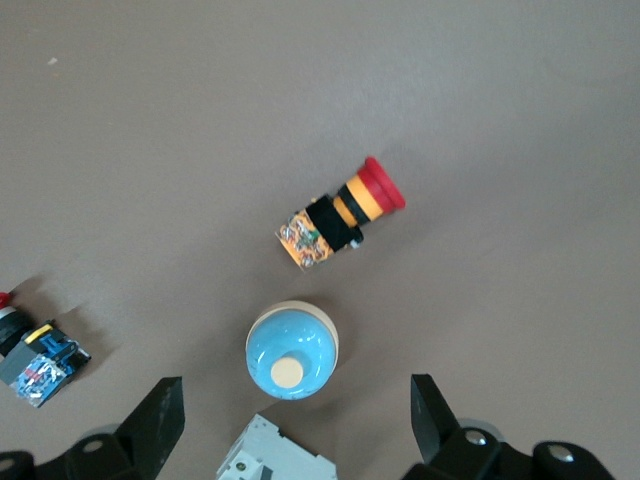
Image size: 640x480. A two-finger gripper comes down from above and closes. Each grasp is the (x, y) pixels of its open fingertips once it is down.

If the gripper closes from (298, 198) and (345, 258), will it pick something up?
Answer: Yes

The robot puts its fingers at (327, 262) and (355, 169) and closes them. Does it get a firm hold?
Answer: No

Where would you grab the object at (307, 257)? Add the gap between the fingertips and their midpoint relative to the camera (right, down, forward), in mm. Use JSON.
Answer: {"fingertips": [[312, 181], [368, 253]], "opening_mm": 59, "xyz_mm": [12, -16, 254]}

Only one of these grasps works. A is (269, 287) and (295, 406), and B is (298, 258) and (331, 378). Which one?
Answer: A

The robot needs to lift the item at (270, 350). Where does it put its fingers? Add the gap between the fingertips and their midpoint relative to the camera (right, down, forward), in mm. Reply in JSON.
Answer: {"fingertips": [[234, 328], [353, 361]], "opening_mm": 85, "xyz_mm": [-20, 71, 265]}

